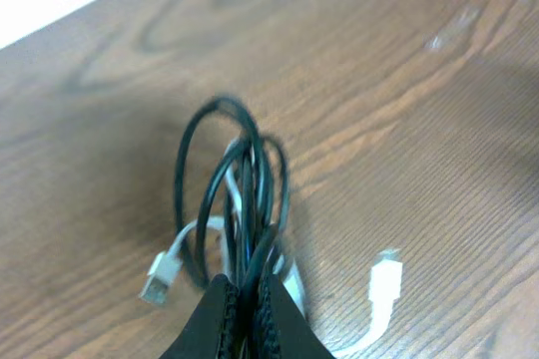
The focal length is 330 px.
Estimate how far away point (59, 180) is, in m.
0.304
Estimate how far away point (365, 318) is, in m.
0.264
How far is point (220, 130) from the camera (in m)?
0.325
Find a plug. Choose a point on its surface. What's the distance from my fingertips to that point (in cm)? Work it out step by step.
Where the fingertips would meet: pixel (246, 294), depth: about 9.5 cm
Plug: pixel (168, 264), depth: about 27.7 cm
Forward = object depth - fingertip depth = 27.7 - 9.5 = 18.2 cm
Right of the fingertips: about -6.9 cm
Down from the fingertips: about 3.9 cm
Distance = sqrt(forward^2 + right^2 + down^2) = sqrt(18.2^2 + (-6.9)^2 + 3.9^2) = 19.9 cm
